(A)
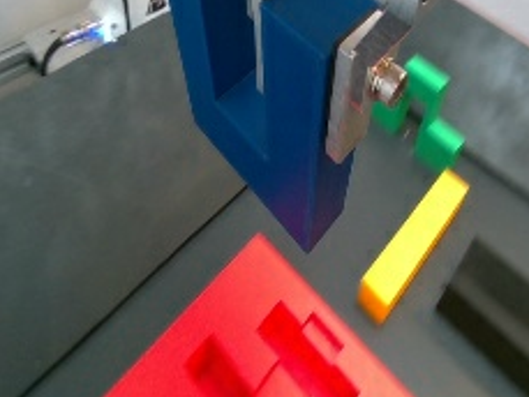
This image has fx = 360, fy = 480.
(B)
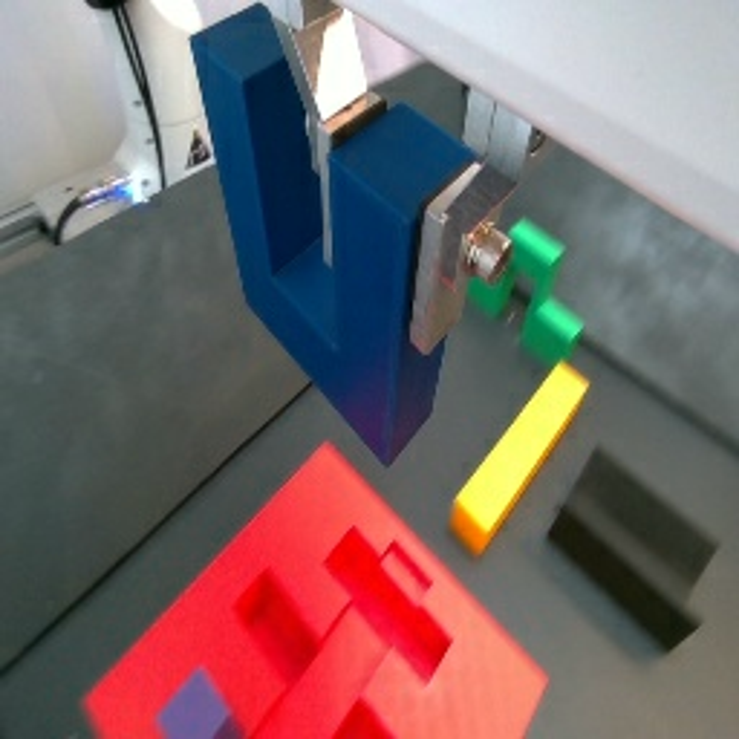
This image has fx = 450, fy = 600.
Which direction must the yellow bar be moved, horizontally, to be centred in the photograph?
Left
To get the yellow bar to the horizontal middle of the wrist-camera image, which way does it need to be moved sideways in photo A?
Left
